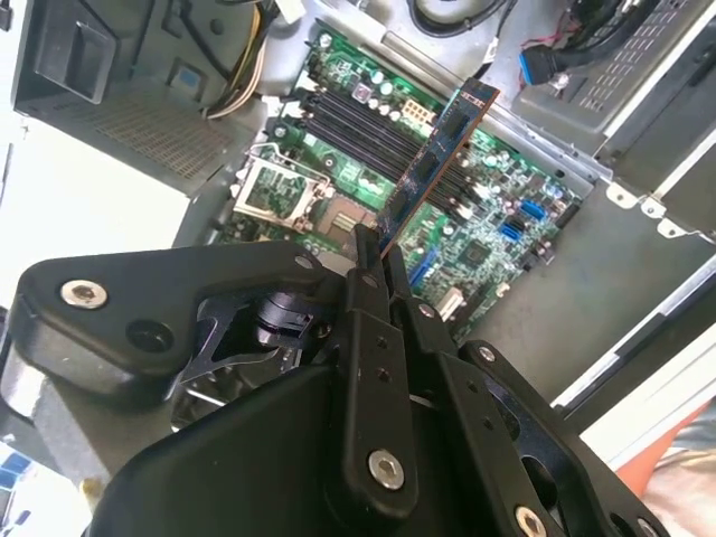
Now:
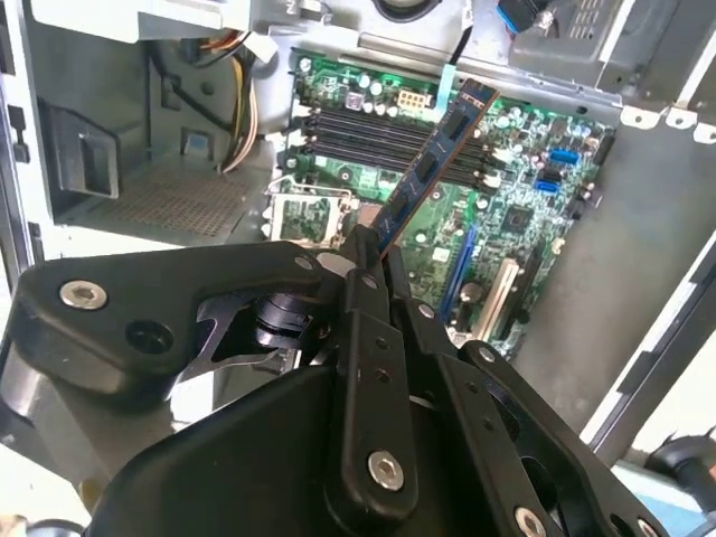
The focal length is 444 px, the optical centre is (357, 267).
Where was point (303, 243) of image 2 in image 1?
[267, 215]
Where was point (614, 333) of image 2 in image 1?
[532, 383]
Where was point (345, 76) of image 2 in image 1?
[360, 66]
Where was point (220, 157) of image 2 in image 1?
[209, 101]
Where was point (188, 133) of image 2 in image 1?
[181, 65]
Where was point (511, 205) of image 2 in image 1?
[474, 239]
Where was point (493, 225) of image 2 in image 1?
[452, 253]
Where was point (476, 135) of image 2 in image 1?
[463, 164]
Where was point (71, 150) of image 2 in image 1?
[61, 35]
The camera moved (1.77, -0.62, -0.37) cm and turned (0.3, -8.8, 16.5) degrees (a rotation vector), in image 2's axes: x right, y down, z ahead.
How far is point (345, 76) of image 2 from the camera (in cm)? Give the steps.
In image 1: (360, 66)
Lens distortion: small
With the camera's turn undone = (360, 66) rotated by (-0.3, 8.8, -16.5) degrees = (370, 66)
Disparity in x = 370 - 345 = 25 px
Pixels from centre = 370 - 357 = 13 px
Depth = (focal length · move right - pixels from centre · move ahead) / disparity = (444 · 1.77 - 13 · (-0.37)) / 25 = (785.88 - (-4.81)) / 25 = 790.69 / 25 = 31.6 cm
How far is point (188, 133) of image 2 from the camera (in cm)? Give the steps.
In image 1: (181, 65)
Lens distortion: small
With the camera's turn undone = (181, 65) rotated by (-0.3, 8.8, -16.5) degrees = (209, 124)
Disparity in x = 209 - 188 = 21 px
Pixels from centre = 209 - 357 = -148 px
Depth = (focal length · move right - pixels from centre · move ahead) / disparity = (444 · 1.77 - (-148) · (-0.37)) / 21 = (785.88 - 54.76) / 21 = 731.12 / 21 = 34.8 cm
